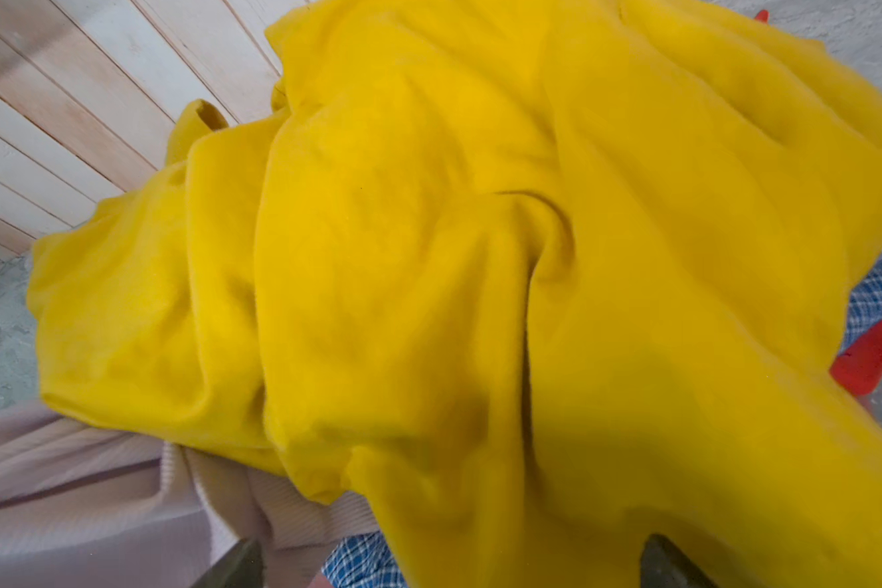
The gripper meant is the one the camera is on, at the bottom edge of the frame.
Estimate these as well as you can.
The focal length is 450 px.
TCP to the yellow garment @ x=477, y=294, side/vertical/depth components? I need it in mm. No need to be exact. Format: JSON Count left and up and forward as positive.
Answer:
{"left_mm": -8, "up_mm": 41, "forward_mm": 38}
Left or right of the gripper: the cloth @ x=44, y=543? Format: JSON
Answer:
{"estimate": "left"}
Robot self-check: advance 20 mm in gripper direction; still short of the cloth @ x=44, y=543? Format: JSON
Answer:
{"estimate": false}
